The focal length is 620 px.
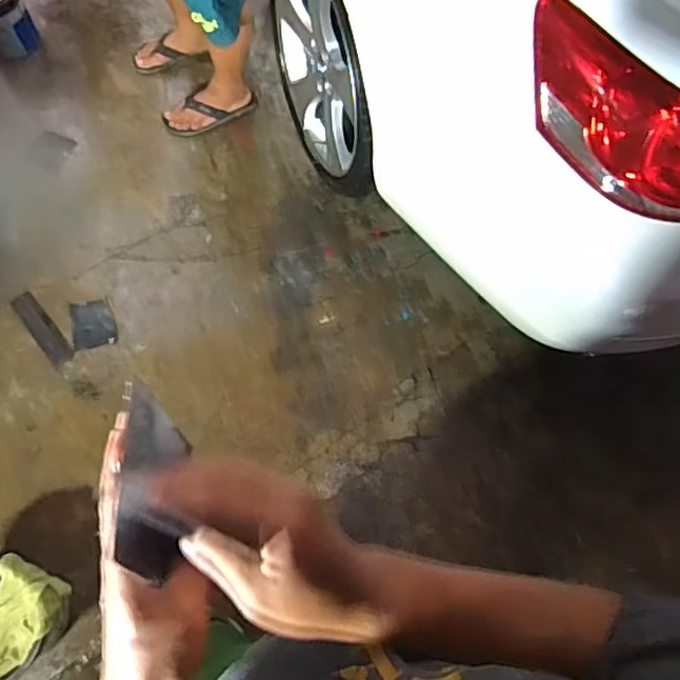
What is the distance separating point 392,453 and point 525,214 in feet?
2.32

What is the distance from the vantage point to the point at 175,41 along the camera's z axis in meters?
2.10

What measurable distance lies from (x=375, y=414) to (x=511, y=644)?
1.24 m

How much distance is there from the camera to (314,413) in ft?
5.35

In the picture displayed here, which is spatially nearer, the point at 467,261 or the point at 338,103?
the point at 467,261

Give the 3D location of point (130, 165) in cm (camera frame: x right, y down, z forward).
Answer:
(-66.8, -55.4, 196.6)

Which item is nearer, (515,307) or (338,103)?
(515,307)

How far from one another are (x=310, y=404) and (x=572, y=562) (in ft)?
2.55

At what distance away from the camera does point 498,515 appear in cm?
161.1

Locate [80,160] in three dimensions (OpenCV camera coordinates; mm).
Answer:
(-819, -566, 1951)

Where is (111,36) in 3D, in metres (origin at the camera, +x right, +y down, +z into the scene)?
(-0.776, -1.029, 2.095)

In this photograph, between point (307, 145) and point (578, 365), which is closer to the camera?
point (578, 365)

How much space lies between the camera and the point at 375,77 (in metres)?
1.33

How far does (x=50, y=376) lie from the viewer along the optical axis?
1635mm

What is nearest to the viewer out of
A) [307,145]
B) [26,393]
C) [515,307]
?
[515,307]

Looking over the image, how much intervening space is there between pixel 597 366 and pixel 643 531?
1.469ft

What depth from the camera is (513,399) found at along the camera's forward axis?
1.74 metres

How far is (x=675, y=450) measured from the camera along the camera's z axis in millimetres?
1606

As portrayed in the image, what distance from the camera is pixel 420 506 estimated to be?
1582 millimetres

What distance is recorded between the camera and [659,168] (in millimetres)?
882

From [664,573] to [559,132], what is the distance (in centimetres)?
124.1

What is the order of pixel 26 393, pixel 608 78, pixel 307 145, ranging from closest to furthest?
pixel 608 78 → pixel 26 393 → pixel 307 145

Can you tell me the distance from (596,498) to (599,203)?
0.96 meters
